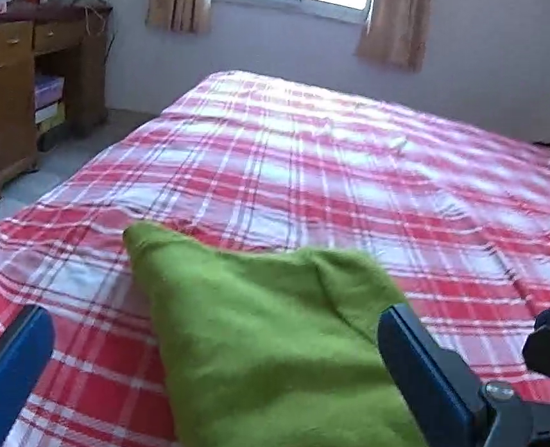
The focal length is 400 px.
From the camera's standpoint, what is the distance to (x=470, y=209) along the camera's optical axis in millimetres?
666

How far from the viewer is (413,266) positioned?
0.477 meters

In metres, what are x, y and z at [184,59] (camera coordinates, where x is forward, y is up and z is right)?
(2.202, 1.003, -0.534)

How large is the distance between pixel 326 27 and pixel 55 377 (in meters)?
2.299

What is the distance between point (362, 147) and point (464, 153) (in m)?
0.412

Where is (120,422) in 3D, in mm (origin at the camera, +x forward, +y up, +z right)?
(225, -137, -97)

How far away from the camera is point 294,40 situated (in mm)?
2142

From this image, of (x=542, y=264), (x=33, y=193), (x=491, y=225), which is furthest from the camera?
(x=33, y=193)

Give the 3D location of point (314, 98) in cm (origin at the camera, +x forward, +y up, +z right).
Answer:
(126.4, 41.3, 13.9)

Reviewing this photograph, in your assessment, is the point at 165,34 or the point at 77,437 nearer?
the point at 77,437

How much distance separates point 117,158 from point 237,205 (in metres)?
0.233

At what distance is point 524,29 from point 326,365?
105.44 inches

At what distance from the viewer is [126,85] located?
2.275 metres

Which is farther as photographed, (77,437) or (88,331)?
(88,331)

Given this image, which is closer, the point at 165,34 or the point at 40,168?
the point at 40,168

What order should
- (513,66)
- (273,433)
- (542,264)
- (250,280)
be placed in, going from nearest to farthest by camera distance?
1. (273,433)
2. (250,280)
3. (542,264)
4. (513,66)

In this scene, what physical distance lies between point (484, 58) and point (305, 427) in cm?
254.5

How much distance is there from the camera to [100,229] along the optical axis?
386 millimetres

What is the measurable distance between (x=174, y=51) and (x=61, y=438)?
2.356 m

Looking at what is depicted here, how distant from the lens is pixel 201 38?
2138 mm

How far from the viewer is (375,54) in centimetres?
208.0

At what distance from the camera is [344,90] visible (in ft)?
7.432

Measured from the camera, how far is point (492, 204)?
722mm
